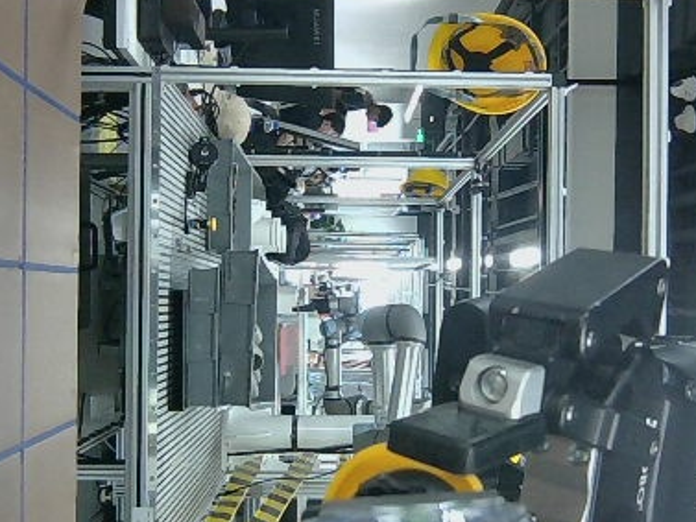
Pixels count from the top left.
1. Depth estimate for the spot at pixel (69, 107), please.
around 124.4 cm
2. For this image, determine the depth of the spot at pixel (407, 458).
around 22.9 cm
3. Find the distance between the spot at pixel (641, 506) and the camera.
around 25.6 cm
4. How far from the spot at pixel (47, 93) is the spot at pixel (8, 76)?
around 11.9 cm
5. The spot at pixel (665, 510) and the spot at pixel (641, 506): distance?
around 2.2 cm
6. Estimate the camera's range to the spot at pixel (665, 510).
around 27.3 cm
